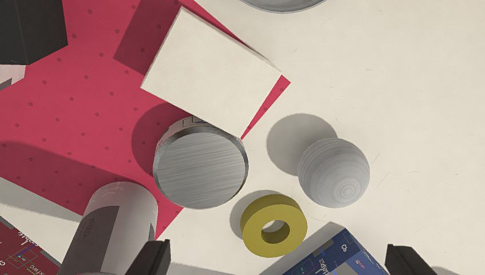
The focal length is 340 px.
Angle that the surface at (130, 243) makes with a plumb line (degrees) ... 0 degrees
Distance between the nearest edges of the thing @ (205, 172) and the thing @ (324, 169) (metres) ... 0.049 metres
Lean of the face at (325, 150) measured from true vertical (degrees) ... 14 degrees
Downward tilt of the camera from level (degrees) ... 64 degrees
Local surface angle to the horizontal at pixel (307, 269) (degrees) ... 90 degrees
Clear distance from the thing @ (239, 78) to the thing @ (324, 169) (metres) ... 0.067 metres
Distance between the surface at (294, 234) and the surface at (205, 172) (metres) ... 0.135 metres
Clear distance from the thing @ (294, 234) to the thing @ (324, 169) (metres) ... 0.025 metres
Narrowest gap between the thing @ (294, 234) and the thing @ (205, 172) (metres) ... 0.039 metres
